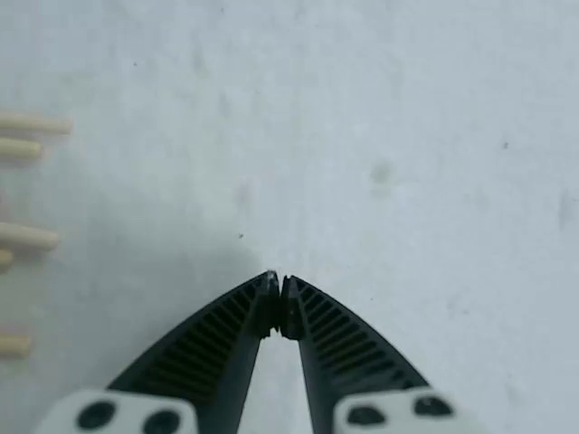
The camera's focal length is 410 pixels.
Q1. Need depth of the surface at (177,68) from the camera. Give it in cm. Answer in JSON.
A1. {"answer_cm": 16.7}

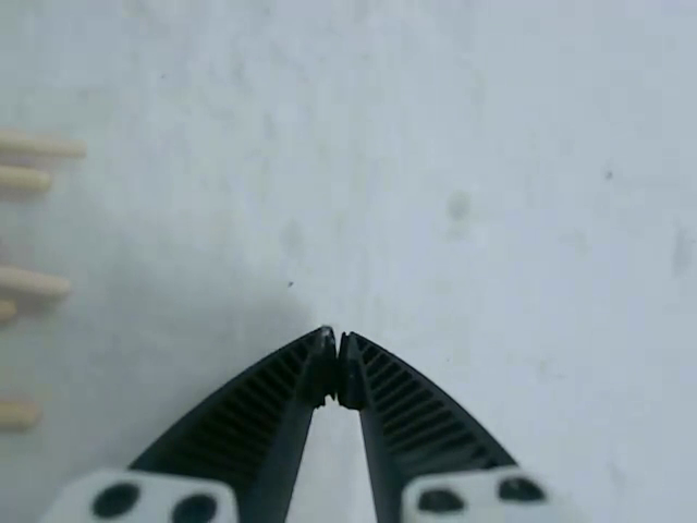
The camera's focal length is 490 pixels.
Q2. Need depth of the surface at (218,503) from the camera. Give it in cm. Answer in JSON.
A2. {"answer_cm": 7.4}

